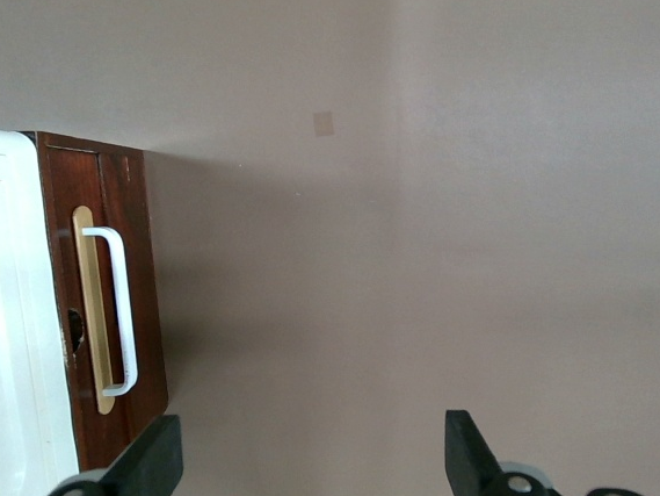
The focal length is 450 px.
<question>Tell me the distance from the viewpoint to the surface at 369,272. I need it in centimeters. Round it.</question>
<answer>It's roughly 60 cm from the lens.</answer>
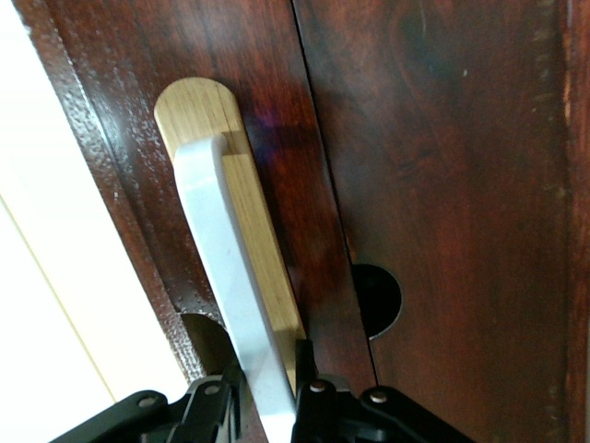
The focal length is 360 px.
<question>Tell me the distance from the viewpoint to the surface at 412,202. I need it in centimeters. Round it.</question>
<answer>It's roughly 15 cm from the lens.</answer>
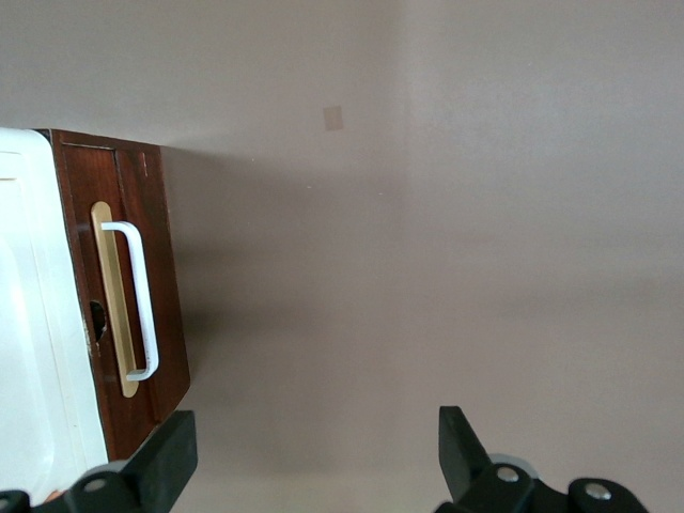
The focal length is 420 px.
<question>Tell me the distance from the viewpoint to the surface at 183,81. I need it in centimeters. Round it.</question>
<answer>It's roughly 53 cm from the lens.</answer>
